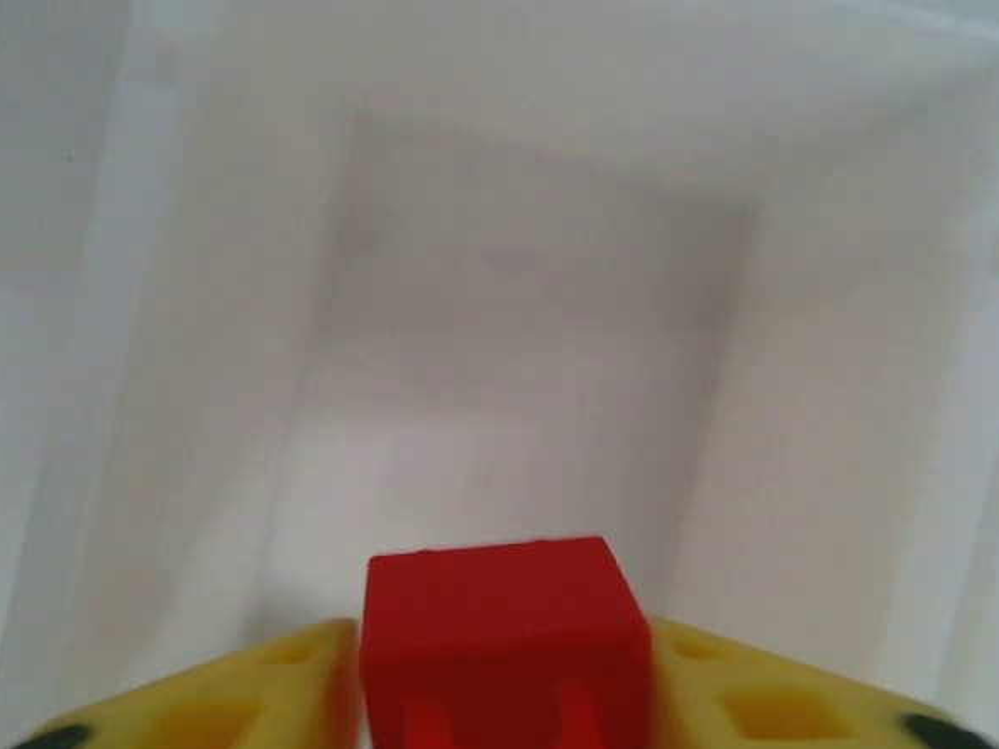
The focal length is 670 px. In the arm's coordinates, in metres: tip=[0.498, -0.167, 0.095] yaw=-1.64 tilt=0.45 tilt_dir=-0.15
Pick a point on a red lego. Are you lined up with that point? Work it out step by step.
Red lego: pixel (503, 661)
Spot straight below the gripper: (492, 653)
Offset right in the image ≈ 0.001 m
Offset up in the image ≈ 0.005 m
Image right, in the arm's axes = (cos(yaw), sin(yaw)) = (cos(-1.64), sin(-1.64)) = (-0.069, -0.998)
Image up, in the arm's axes = (-sin(yaw), cos(yaw)) = (0.998, -0.069)
Move = offset right × image right + offset up × image up = 0.001 × (-0.069, -0.998) + 0.005 × (0.998, -0.069) = (0.005, -0.001) m
Goal = tip + move = (0.498, -0.167) + (0.005, -0.001) = (0.503, -0.168) m
Distance to move = √(0.005² + (-0.001)²) = 0.005 m
Lined up (within 0.02 m)? 0.005 < 0.02, so yes
